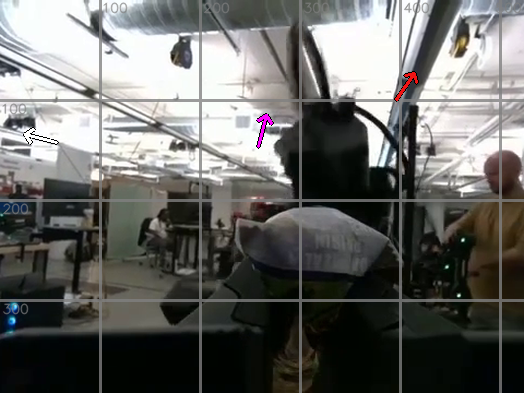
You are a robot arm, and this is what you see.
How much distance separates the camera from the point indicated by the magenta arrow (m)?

5.55

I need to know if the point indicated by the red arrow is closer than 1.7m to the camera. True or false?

False

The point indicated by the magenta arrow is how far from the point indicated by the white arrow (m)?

3.68

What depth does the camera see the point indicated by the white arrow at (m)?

5.44

